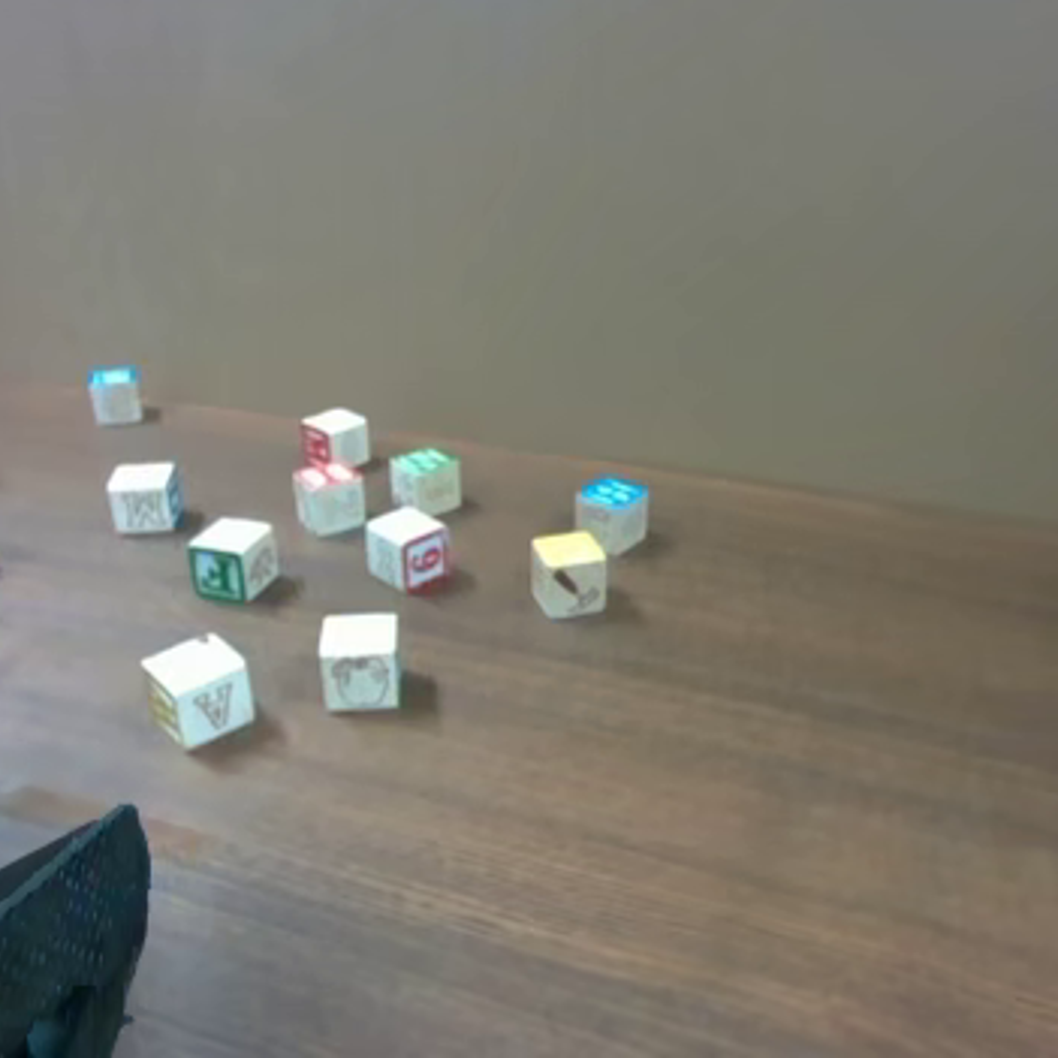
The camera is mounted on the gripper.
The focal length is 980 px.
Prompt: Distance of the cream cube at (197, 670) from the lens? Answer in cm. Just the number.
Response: 38.2

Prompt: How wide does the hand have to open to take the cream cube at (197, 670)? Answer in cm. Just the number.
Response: 4.0

